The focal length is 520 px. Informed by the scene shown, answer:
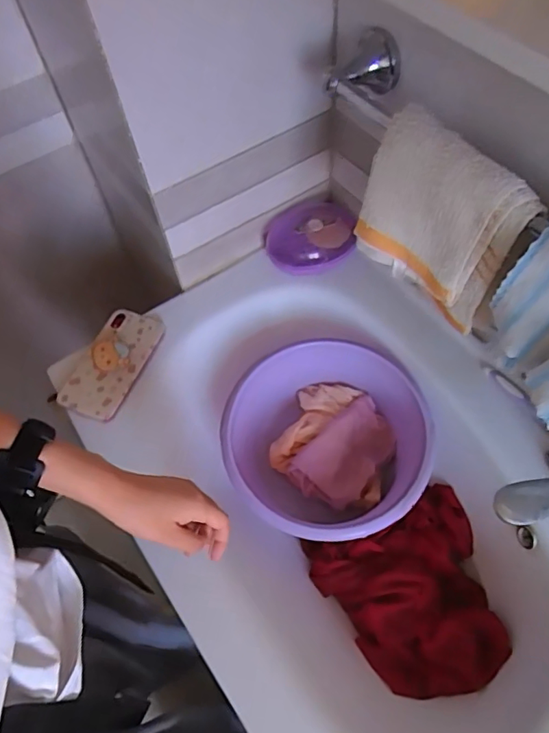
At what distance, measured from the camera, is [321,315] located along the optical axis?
0.72 m

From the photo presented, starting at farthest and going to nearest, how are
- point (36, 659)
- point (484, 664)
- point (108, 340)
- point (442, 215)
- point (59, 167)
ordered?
point (59, 167) > point (108, 340) > point (484, 664) > point (442, 215) > point (36, 659)

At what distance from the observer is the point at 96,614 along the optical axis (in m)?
0.52

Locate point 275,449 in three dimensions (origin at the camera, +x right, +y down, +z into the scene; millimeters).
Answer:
(3, 114, 696)

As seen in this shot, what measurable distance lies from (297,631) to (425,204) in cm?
46.3

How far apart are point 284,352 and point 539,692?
0.47 metres

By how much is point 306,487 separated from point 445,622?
0.739ft

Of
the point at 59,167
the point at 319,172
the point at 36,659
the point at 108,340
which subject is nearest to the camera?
the point at 36,659

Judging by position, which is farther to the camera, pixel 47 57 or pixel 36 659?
pixel 47 57

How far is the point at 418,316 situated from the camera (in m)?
0.69

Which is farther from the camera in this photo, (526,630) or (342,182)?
(342,182)

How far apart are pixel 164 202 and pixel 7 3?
0.32 metres

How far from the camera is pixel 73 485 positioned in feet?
1.39

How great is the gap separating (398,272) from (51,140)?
566 mm

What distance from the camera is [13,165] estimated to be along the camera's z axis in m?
0.80

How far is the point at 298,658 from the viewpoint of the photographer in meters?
0.53

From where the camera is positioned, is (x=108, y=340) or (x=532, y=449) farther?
(x=108, y=340)

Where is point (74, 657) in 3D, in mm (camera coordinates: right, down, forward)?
(-153, 226, 395)

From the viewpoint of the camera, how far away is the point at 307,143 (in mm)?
702

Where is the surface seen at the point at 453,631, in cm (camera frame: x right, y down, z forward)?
(19.9, 29.4, 54.6)

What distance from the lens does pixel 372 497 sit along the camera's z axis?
65.4cm

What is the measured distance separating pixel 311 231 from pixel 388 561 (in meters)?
0.44

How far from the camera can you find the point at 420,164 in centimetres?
47.0
